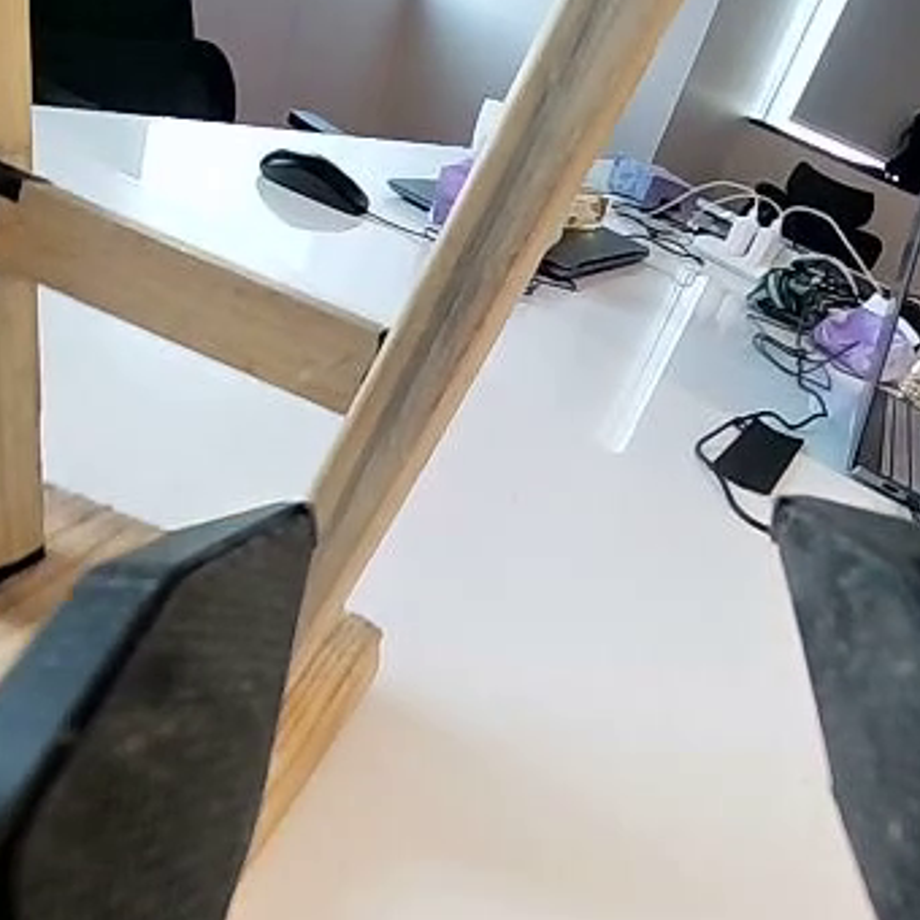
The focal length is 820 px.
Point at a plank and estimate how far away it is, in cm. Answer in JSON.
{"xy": [234, 317], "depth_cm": 18.6}
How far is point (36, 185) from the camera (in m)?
0.180
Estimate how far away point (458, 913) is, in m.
0.222
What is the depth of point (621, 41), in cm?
13.9
